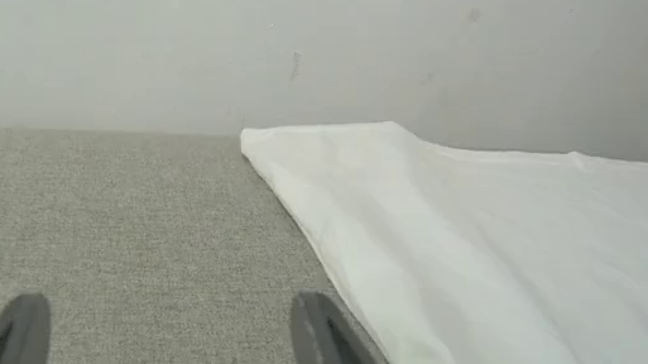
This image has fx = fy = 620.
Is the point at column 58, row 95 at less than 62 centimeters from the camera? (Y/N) Y.
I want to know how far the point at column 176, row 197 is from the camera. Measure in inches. Roughly 10.2 inches.
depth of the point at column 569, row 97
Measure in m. Roughly 0.560 meters.
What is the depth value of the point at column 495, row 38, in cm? Roughly 51.1 centimeters.
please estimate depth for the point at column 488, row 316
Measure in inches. Roughly 8.5 inches.
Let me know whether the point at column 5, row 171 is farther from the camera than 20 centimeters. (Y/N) Y.
